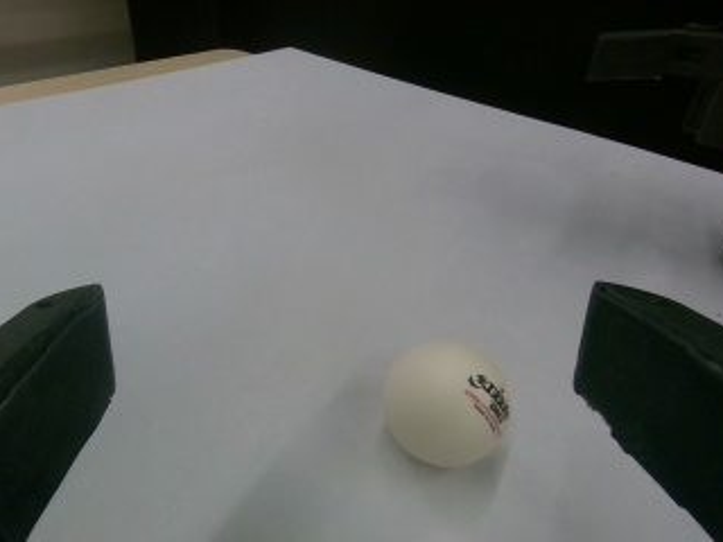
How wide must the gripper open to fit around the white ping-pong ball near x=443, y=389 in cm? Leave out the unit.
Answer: 3.6
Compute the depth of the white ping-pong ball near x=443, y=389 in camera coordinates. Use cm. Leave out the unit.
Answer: 14.6
